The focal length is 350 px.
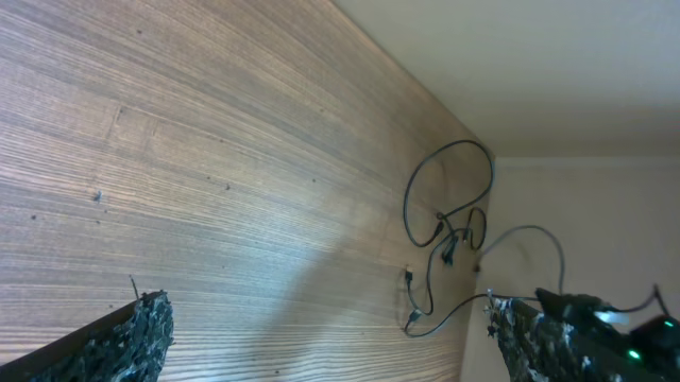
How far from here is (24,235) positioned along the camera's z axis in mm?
302

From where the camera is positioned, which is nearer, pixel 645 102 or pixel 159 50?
pixel 159 50

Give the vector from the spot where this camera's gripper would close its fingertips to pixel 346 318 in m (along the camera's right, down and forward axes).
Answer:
(0.012, 0.190, 0.510)

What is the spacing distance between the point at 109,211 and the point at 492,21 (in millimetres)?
568

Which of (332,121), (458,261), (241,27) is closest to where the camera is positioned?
(241,27)

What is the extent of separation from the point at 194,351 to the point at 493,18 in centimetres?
61.6

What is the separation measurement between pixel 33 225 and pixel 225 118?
0.718 feet

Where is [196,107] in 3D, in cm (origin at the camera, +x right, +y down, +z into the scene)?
(-17.0, -9.9, 40.3)

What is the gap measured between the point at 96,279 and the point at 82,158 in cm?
12.1

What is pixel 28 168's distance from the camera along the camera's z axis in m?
0.30

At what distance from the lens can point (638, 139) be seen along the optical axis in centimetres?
75.8

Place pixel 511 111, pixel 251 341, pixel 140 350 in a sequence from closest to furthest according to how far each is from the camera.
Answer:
pixel 140 350 < pixel 251 341 < pixel 511 111

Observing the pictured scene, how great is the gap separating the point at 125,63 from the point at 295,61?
0.736 feet

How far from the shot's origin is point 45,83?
0.31m

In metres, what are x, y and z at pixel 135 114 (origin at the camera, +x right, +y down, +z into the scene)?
(-0.215, -0.082, 0.359)

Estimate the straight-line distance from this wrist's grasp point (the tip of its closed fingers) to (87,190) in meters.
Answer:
0.34

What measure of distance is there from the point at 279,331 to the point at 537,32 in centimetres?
59.2

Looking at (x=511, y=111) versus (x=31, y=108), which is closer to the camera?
(x=31, y=108)

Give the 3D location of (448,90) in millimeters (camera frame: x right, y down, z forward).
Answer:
(233, -218, 739)

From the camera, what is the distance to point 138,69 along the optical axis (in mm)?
359

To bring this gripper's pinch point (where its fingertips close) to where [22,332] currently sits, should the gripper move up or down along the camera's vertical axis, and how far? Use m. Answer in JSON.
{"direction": "down", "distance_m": 0.092}

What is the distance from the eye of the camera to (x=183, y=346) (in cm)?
40.4

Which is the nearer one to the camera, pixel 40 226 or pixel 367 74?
pixel 40 226

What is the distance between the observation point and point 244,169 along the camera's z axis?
0.45m

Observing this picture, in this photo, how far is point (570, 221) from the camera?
871mm

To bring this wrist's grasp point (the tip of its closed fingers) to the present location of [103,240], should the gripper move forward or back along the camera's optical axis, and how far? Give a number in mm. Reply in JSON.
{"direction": "forward", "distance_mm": 249}

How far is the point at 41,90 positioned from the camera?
0.31 m
